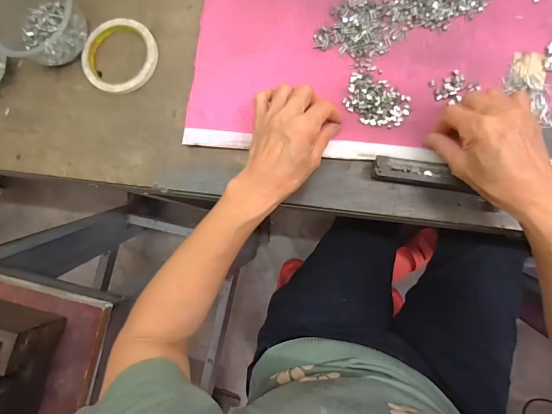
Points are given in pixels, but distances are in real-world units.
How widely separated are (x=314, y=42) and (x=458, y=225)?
27.1 cm

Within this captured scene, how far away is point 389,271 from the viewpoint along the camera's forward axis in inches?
23.80

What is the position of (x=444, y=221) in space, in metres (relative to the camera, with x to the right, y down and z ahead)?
(0.190, 0.017, 0.365)

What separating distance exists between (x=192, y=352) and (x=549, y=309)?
3.170 ft

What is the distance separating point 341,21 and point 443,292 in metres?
0.41

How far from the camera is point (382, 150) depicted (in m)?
0.37

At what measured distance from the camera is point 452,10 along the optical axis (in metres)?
0.37

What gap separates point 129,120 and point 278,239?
720 mm

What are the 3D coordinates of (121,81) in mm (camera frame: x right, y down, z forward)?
(-198, -161, 416)

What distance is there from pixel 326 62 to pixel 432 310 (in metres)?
0.41

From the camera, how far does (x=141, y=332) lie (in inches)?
12.67

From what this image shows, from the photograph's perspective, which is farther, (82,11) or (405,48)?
(82,11)

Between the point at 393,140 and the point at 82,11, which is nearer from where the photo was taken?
the point at 393,140

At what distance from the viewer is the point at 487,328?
0.47m

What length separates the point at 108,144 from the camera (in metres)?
0.41

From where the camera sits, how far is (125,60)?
1.387 feet

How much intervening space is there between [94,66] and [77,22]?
0.201 feet

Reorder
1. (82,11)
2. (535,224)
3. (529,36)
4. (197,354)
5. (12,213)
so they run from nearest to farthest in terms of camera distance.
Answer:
(535,224)
(529,36)
(82,11)
(197,354)
(12,213)

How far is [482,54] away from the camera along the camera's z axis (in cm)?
36.5

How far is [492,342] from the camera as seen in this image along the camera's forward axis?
0.47 m

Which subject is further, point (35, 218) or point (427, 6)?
point (35, 218)

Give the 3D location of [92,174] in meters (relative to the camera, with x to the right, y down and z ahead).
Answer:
(-0.234, -0.041, 0.413)

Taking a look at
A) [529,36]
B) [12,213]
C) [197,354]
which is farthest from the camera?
[12,213]
